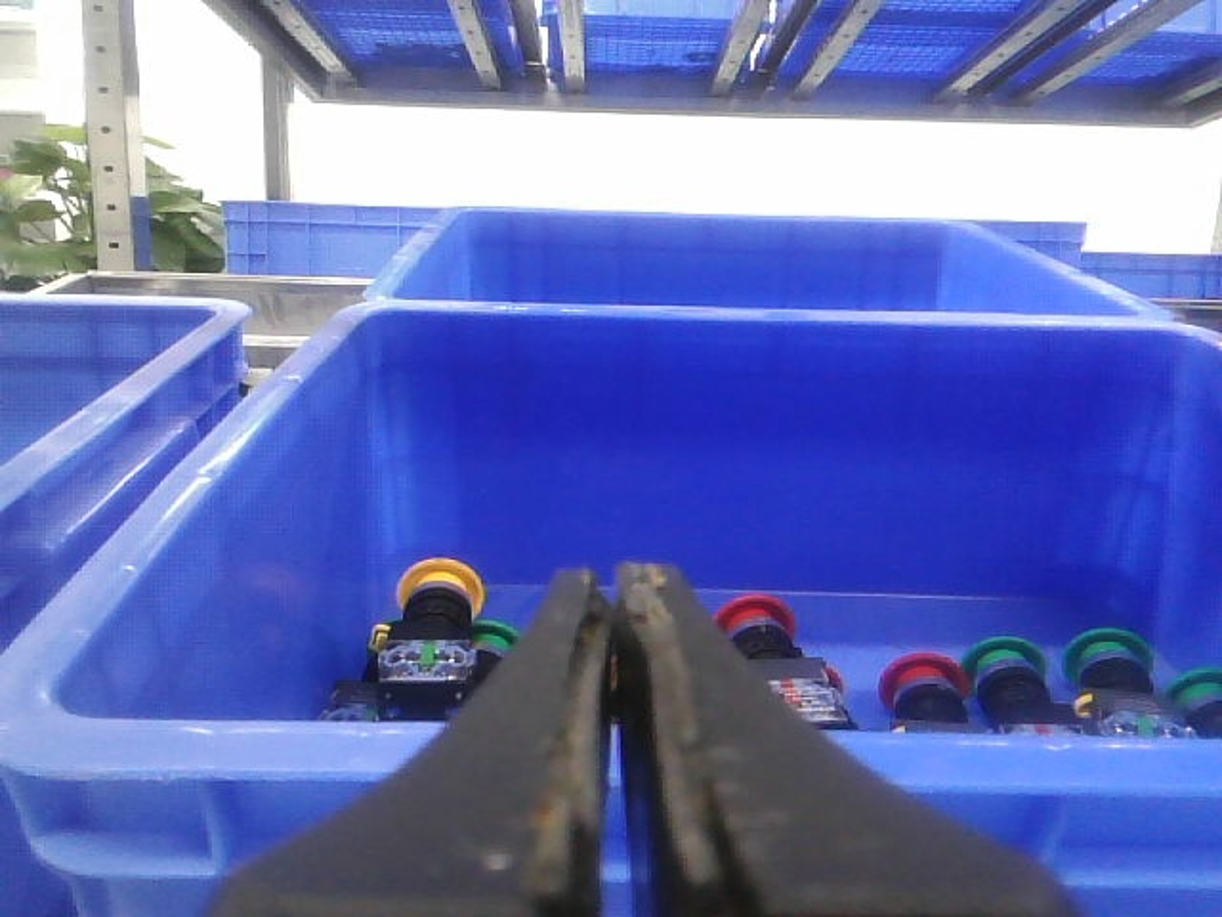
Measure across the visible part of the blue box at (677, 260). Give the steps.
Actual size ~ 43.1 cm
Endpoints: (399, 253), (1074, 270)
Size in the image = sqrt((1074 - 399)**2 + (270 - 253)**2) = 675 px
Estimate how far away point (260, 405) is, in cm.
33.6
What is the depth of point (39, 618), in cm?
21.2
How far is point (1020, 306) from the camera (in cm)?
64.3
